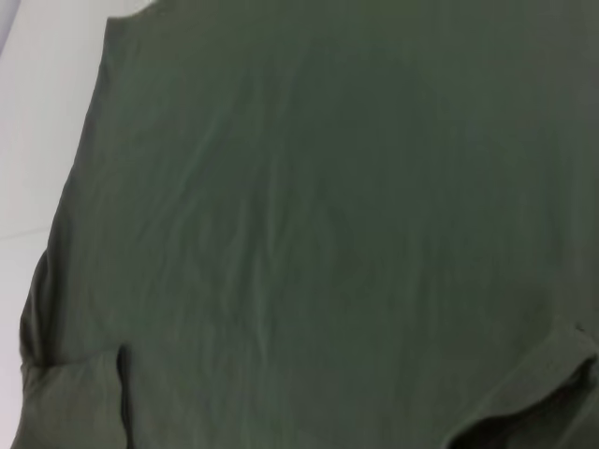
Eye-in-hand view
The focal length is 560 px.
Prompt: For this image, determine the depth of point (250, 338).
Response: Its depth is about 378 mm.

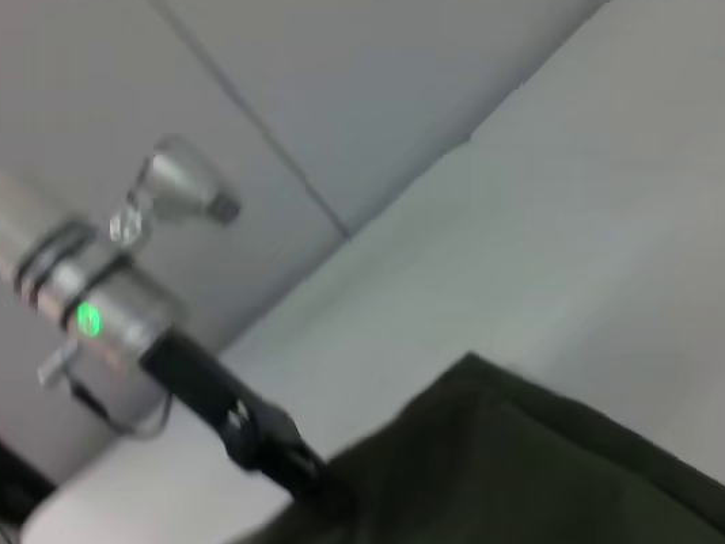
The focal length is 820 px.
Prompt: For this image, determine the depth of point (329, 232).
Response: Its depth is about 876 mm.

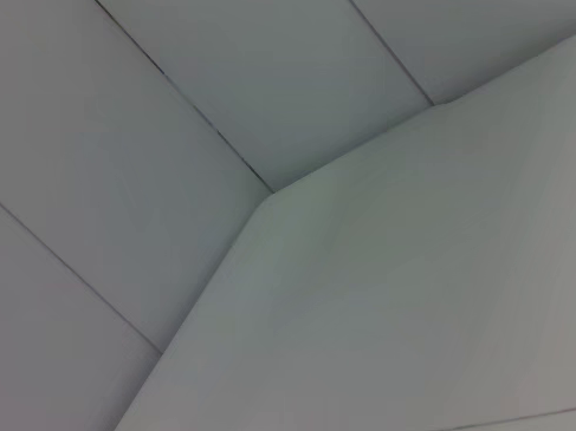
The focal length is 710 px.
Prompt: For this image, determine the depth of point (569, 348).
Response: Its depth is about 489 mm.

